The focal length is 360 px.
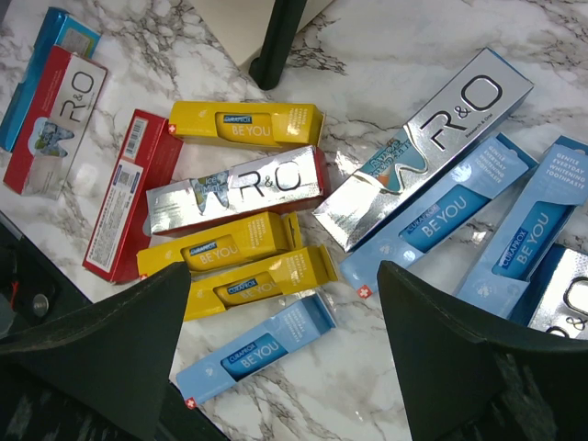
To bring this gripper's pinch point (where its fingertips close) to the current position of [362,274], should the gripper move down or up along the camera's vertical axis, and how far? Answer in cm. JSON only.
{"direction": "down", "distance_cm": 2.3}

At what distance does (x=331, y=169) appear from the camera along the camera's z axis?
348 mm

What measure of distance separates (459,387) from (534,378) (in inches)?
1.03

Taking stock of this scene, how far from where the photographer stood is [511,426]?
0.062m

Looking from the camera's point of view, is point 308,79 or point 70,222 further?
point 70,222

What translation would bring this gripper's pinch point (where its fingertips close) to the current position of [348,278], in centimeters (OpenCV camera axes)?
(5.0, 2.7, 15.3)

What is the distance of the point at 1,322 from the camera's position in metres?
0.497

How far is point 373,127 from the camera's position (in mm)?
336

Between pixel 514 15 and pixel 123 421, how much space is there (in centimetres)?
38.1

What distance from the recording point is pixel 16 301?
488mm

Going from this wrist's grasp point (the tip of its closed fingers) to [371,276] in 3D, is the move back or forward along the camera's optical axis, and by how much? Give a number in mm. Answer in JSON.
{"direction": "forward", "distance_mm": 146}

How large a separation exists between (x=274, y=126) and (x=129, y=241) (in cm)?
20.2

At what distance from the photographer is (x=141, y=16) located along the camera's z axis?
0.448 metres

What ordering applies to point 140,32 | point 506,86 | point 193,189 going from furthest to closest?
point 140,32
point 193,189
point 506,86

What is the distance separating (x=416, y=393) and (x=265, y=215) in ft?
0.810

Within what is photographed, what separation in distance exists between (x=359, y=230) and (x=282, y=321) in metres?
0.107

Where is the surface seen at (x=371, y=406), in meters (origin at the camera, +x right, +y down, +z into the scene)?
(0.067, 0.165, 0.321)

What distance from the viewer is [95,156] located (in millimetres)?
462

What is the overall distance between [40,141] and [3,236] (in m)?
0.184

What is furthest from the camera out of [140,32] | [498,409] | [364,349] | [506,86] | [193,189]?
[140,32]

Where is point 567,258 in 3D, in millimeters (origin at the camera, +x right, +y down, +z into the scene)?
(185, 25, 243)

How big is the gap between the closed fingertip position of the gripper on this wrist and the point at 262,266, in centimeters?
18.1

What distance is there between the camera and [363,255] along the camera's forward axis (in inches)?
11.75

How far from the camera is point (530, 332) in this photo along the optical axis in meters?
0.077

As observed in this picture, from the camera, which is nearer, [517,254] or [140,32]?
[517,254]

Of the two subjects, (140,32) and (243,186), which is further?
(140,32)

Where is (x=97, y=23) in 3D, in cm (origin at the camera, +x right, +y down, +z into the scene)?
(-26.5, -26.6, 47.5)
